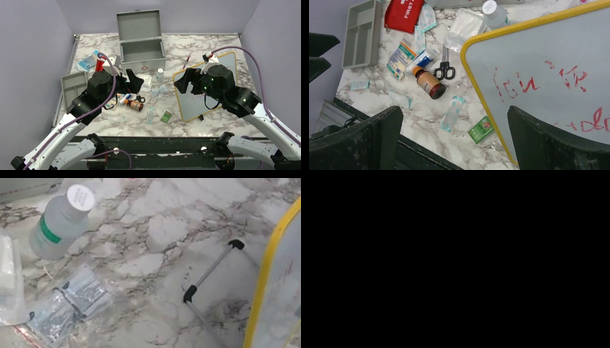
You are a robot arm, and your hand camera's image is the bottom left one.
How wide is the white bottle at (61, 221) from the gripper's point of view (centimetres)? 4.3
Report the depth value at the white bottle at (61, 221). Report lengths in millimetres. 395
